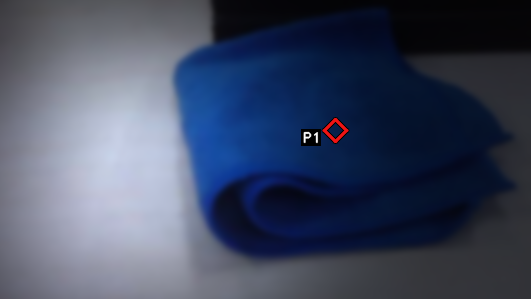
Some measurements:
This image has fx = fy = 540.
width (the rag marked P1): 16.3 centimetres
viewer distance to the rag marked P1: 29.3 centimetres
